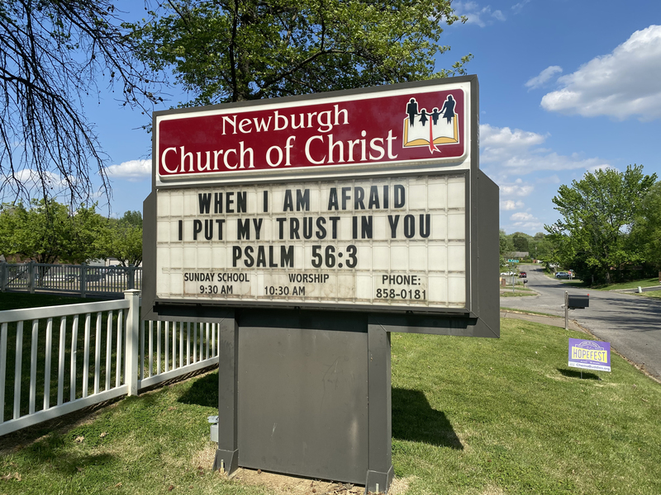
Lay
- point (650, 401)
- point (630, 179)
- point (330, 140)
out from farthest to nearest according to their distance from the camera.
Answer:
point (630, 179) → point (650, 401) → point (330, 140)

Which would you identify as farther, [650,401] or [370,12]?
[370,12]

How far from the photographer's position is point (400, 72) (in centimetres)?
1248

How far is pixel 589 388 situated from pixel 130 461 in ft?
24.5

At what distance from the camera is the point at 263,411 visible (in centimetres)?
415

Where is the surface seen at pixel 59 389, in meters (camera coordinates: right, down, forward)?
(-3.22, 1.69, 4.79)

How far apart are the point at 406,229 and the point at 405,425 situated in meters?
2.99

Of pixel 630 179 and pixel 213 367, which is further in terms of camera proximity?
pixel 630 179

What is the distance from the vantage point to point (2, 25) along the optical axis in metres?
6.73

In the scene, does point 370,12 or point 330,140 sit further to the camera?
point 370,12

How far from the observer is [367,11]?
11258 millimetres

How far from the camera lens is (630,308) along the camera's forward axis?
23562 mm

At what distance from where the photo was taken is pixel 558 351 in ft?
34.4

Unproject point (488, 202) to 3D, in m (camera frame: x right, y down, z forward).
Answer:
(1.44, -0.41, 3.66)

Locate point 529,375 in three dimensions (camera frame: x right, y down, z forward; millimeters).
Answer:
(3947, 2552, 8000)

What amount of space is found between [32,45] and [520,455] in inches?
375

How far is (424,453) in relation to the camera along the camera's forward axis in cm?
452

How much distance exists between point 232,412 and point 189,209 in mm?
2202

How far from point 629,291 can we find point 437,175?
45802 mm

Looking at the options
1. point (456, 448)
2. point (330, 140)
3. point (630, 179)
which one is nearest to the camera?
point (330, 140)

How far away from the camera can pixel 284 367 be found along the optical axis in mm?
4121

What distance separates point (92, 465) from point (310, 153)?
387 cm

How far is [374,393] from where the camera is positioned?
381 cm
